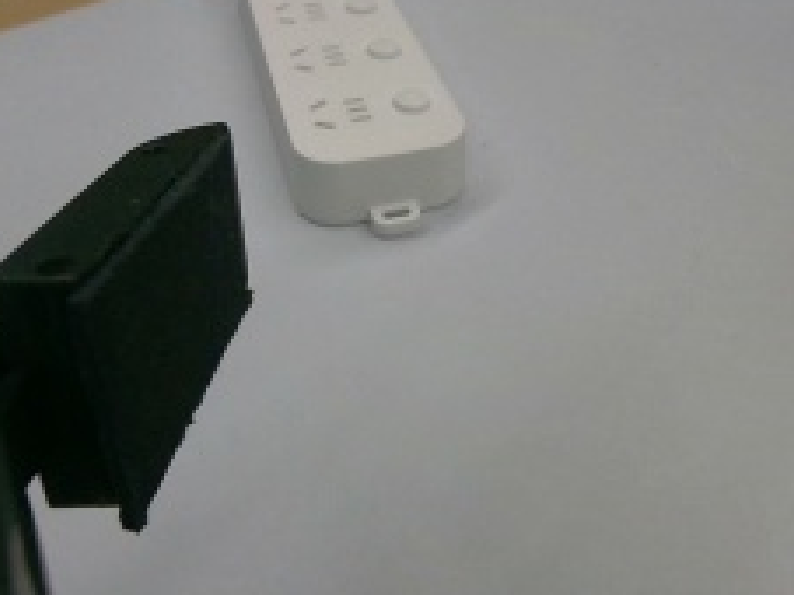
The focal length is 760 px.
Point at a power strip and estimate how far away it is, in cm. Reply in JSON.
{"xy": [365, 120], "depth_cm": 29.5}
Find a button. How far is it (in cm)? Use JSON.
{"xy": [414, 103], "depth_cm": 30.2}
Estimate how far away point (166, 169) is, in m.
0.09
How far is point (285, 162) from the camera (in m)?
0.30
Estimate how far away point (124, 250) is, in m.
0.07
